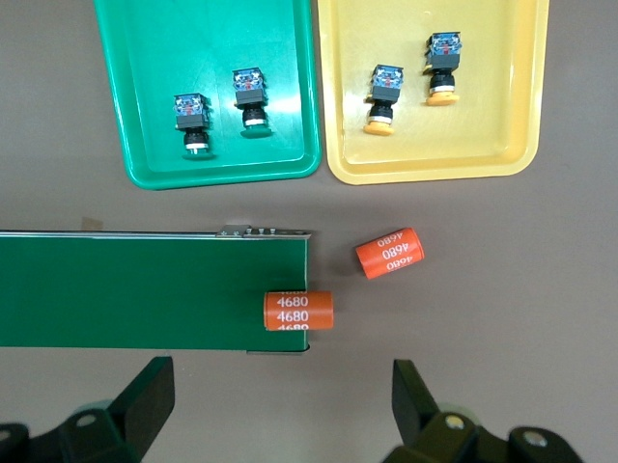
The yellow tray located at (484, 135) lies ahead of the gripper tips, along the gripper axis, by 0.341 m.
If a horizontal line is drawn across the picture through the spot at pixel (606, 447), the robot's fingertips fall above it.
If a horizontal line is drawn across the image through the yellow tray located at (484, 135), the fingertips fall below it.
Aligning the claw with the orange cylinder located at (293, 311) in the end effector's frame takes 0.008 m to the left and 0.060 m down.
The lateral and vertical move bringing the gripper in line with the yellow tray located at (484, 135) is 0.241 m to the right and 0.149 m up.
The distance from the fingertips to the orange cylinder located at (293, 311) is 0.267 m.
